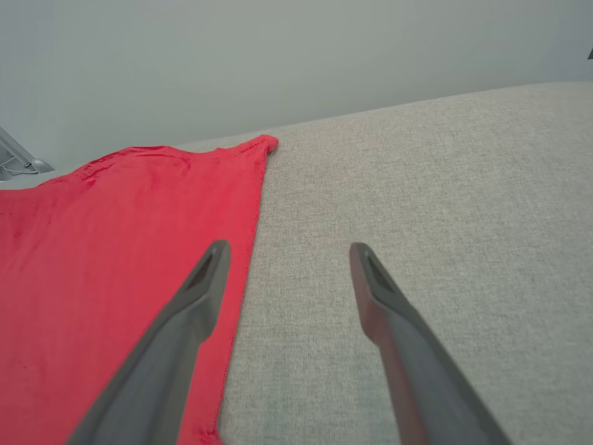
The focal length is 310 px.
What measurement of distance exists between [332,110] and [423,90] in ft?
0.499

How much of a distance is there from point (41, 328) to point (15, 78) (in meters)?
0.570

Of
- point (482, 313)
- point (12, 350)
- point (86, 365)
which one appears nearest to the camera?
point (482, 313)

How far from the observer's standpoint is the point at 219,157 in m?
0.330

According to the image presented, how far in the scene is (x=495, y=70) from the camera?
48.0 cm

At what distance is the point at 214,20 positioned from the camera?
1.435 ft

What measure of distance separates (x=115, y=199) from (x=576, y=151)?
0.425 meters

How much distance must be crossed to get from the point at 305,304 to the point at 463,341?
93mm

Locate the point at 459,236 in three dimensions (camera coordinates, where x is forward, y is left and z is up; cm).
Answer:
(21.5, -11.3, -1.0)

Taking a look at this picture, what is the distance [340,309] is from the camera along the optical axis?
0.197m

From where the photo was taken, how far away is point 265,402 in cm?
17.2

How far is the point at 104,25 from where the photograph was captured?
445 mm

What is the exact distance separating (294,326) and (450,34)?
1.560 feet

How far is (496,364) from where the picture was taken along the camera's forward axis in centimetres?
16.5

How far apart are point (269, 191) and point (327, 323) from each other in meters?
0.134

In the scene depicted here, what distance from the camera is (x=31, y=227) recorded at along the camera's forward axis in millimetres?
315

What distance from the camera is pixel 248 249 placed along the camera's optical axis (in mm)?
236

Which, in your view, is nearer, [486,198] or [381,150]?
[486,198]

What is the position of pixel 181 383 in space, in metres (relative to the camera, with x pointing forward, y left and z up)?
(0.066, 0.026, -0.036)

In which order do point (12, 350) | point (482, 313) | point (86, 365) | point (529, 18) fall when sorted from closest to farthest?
point (482, 313)
point (86, 365)
point (12, 350)
point (529, 18)

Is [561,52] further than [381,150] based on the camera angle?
Yes

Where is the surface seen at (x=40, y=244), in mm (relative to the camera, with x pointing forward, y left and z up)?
(294, 267, -23)

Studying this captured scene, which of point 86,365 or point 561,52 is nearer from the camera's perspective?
point 86,365
